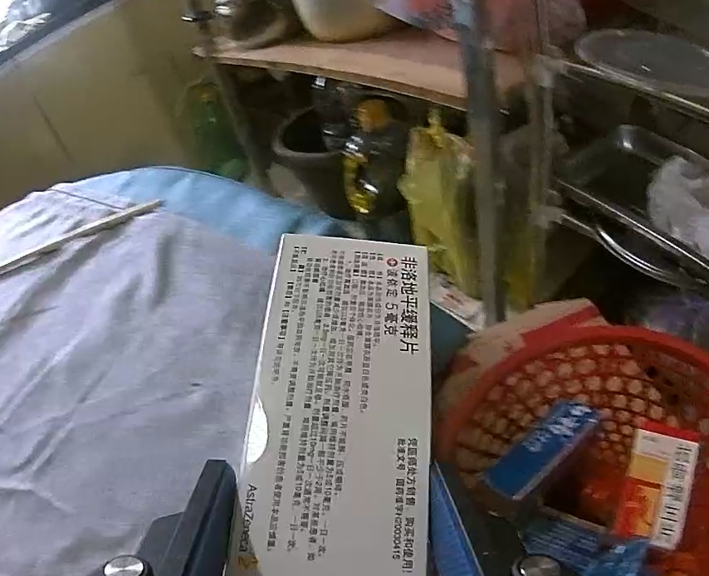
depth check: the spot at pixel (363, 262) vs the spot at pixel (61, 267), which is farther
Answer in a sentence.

Between the spot at pixel (61, 267) and the spot at pixel (363, 262), the one that lies farther from the camera is the spot at pixel (61, 267).

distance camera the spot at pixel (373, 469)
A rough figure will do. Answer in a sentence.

The distance from the camera to the spot at pixel (373, 469) comes out to 11 cm.

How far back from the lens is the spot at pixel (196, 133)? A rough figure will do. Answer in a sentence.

Seen from the camera, the spot at pixel (196, 133) lies at a depth of 155 cm.

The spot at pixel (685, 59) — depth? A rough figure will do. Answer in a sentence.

The camera sees the spot at pixel (685, 59) at a depth of 40 cm.

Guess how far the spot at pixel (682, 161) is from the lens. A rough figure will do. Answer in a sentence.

From where the picture was taken, the spot at pixel (682, 161) is about 52 cm away.

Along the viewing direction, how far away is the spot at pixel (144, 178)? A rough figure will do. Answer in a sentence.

The z-distance from the camera to the spot at pixel (144, 178) is 50 cm.

